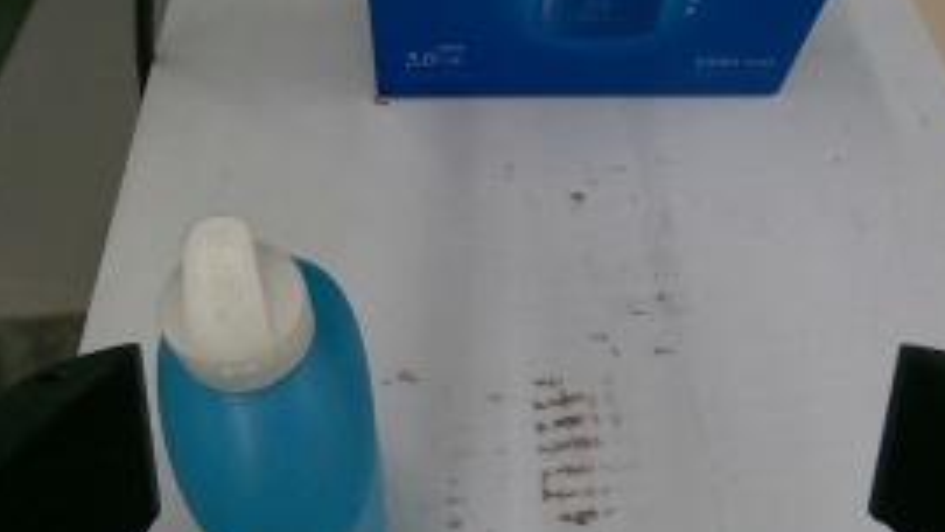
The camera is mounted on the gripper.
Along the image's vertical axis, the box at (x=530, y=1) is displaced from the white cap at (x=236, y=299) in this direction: up.
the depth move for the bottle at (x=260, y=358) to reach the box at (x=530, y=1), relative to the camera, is farther
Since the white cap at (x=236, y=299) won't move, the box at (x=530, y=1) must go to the left in the image to meet it.
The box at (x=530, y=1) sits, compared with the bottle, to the right in the photo.
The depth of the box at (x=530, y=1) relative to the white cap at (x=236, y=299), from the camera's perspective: farther.
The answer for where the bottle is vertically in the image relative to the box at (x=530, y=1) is down.
